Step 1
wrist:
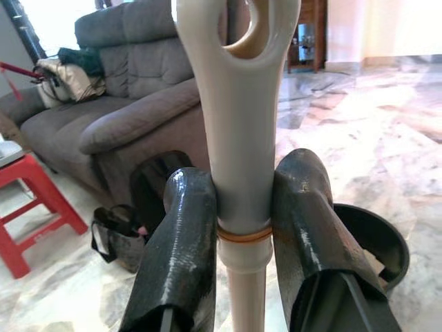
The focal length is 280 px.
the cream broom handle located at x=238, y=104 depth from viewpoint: 2.7 in.
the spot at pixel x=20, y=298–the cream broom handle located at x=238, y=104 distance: 52.9 in.
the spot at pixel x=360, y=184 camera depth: 48.2 in.
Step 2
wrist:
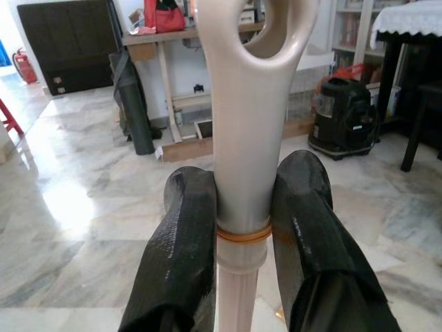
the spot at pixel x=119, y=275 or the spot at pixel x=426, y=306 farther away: The spot at pixel x=119, y=275.
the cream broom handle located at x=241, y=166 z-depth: 3.2 in.
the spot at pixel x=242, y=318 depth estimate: 5.3 in.
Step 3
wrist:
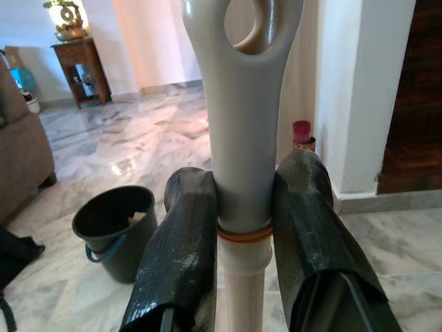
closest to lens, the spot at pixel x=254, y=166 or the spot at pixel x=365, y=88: The spot at pixel x=254, y=166.
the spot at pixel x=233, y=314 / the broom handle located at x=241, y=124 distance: 3.9 in.
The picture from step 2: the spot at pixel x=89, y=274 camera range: 40.9 in.
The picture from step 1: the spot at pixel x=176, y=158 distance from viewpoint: 40.6 in.
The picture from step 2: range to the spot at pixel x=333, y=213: 2.9 in.
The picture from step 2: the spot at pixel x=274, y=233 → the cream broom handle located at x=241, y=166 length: 1.1 in.
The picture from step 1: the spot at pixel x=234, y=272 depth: 4.4 in.
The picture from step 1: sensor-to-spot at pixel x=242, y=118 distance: 2.8 in.
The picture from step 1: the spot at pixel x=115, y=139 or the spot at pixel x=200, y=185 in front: The spot at pixel x=200, y=185.
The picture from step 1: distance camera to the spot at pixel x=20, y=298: 41.4 in.
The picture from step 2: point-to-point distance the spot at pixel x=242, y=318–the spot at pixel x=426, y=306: 39.2 in.
